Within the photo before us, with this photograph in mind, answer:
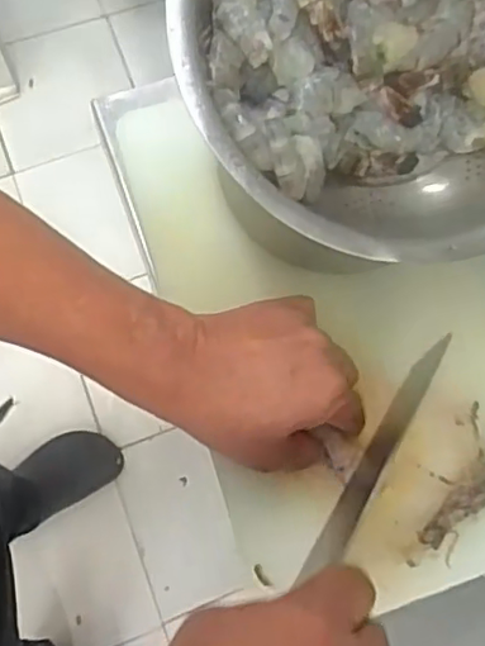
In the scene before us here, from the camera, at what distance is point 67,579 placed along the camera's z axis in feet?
4.248

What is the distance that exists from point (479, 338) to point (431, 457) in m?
0.095

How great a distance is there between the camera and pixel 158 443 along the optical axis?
1359 mm

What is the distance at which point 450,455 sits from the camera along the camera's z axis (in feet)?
1.690

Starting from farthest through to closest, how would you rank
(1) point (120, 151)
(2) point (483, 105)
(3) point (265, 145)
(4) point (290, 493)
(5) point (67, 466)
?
(5) point (67, 466)
(1) point (120, 151)
(4) point (290, 493)
(2) point (483, 105)
(3) point (265, 145)

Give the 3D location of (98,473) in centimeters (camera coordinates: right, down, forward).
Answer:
(-25.4, 25.8, 129.9)

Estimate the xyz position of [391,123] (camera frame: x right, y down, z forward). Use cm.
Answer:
(9.5, -12.7, 44.8)

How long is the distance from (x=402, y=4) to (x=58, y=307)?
10.44 inches

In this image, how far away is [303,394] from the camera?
419 mm

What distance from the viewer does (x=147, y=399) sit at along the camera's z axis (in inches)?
15.91

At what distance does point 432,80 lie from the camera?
43.4 cm

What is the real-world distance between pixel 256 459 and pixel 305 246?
170mm

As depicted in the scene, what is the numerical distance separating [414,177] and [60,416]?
3.294 ft

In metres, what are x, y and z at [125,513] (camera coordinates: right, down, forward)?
(-0.210, 0.335, 1.336)

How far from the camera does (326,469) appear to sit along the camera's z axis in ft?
1.678

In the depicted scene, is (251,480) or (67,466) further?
(67,466)

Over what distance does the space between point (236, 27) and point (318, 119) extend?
73mm

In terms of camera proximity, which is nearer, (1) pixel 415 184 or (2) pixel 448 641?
(1) pixel 415 184

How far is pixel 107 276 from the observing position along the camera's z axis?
0.397 m

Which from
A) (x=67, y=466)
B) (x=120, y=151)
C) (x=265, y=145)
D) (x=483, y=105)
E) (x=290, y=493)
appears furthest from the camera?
(x=67, y=466)

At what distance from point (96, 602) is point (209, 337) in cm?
100.0

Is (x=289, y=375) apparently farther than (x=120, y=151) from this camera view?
No

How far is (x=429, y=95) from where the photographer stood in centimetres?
44.5
